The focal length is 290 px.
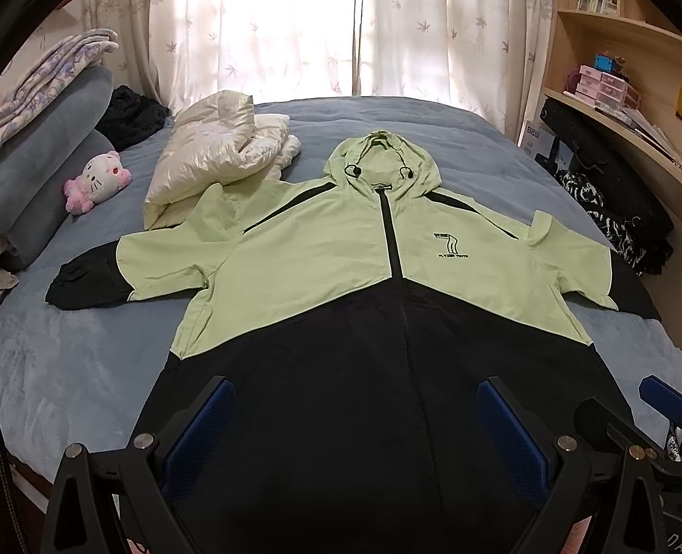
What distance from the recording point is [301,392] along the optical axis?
262 millimetres

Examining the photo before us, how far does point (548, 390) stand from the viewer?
9.69 inches

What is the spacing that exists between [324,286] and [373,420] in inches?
7.19

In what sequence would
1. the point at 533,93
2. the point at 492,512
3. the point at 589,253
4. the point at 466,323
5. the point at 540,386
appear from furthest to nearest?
the point at 533,93 → the point at 589,253 → the point at 466,323 → the point at 540,386 → the point at 492,512

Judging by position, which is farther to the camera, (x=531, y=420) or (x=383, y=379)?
(x=383, y=379)

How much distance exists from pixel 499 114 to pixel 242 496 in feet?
5.00

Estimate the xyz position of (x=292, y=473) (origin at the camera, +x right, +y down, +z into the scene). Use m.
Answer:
(-0.043, 0.166, 0.205)

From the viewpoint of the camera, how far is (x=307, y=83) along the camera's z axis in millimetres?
1154

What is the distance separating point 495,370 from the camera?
0.27m

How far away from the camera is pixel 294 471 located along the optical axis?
20.6 cm

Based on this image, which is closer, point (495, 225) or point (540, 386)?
point (540, 386)

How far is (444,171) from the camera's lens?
629mm

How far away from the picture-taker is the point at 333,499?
0.618 ft

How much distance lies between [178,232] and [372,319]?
0.38m

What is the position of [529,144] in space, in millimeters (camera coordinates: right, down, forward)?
(924, -686, 1123)

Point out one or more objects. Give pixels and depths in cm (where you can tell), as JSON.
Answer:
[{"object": "blue bed", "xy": [94, 356]}, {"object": "green-and-black jacket", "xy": [354, 271], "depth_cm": 39.3}]

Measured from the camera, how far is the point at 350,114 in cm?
93.4

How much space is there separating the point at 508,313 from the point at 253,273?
344 mm
